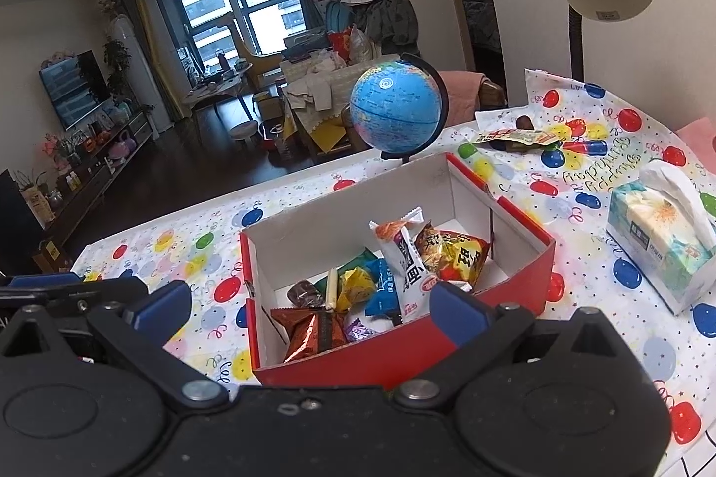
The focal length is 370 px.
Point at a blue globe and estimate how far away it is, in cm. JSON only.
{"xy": [395, 101], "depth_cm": 47.2}
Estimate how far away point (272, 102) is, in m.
3.21
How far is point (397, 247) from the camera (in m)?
0.34
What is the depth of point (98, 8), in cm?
387.4
